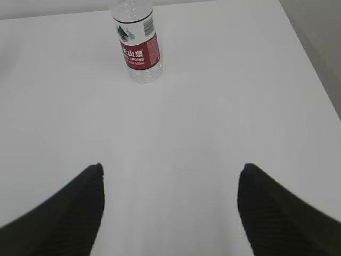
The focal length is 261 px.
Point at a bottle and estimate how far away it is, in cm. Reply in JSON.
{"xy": [137, 43], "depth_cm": 38.1}
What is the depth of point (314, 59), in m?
0.730
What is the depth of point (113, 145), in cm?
37.1
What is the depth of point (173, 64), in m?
0.462
